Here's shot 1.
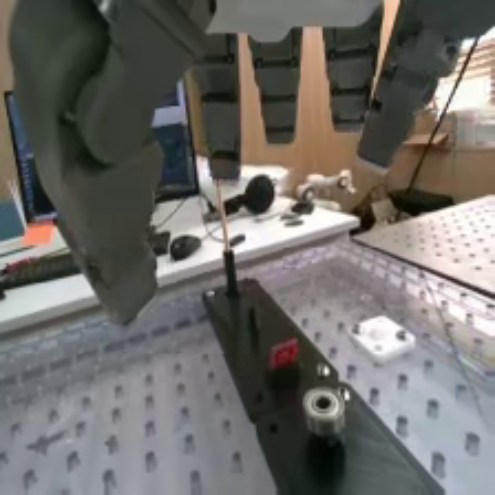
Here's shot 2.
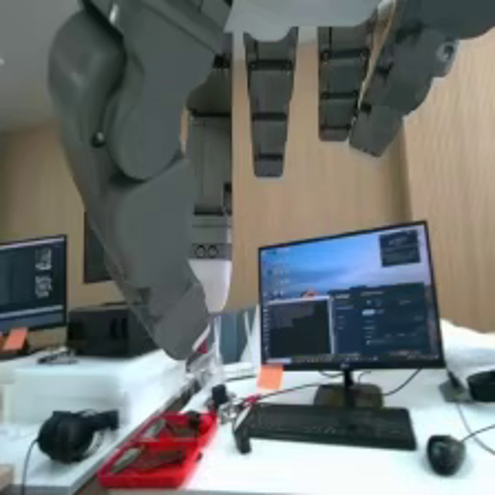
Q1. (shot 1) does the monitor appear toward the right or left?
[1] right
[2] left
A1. 2

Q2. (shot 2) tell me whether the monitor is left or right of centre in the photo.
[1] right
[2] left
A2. 1

